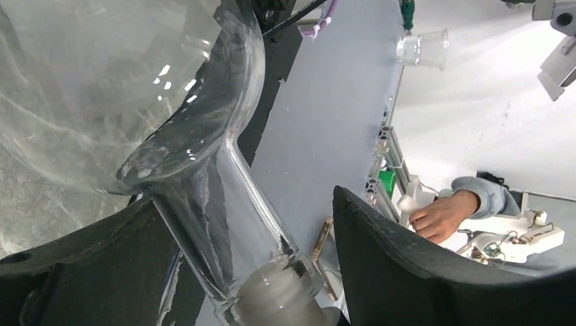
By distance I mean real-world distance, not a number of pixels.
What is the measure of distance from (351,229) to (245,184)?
3.6 centimetres

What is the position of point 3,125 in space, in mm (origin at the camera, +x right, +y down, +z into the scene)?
(-149, -19, 184)

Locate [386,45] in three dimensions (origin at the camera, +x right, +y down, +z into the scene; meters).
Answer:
(0.200, -0.239, 0.748)

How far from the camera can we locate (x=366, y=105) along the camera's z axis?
683mm

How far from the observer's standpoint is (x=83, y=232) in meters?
0.09

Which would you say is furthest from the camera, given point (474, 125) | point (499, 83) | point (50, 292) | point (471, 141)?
point (471, 141)

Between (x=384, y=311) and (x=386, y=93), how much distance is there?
0.74 metres

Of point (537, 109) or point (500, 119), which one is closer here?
point (537, 109)

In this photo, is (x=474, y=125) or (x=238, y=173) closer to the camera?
(x=238, y=173)

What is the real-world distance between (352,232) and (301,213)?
0.39 m

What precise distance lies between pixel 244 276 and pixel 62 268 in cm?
5.6

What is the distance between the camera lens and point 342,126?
596 mm

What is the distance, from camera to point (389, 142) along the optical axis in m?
0.79

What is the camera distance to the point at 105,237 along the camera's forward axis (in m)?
0.09

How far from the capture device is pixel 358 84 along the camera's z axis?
63.5cm

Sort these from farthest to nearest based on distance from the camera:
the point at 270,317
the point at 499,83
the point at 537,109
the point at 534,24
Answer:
the point at 537,109 > the point at 499,83 > the point at 534,24 > the point at 270,317

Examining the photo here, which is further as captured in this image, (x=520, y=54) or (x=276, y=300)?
(x=520, y=54)

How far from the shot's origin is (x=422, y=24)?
108.0 centimetres

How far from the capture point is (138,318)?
104 millimetres

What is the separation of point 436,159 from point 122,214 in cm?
228.8

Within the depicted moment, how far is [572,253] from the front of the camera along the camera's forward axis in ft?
7.16

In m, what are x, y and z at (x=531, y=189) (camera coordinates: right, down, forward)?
(1.459, 0.160, 2.270)
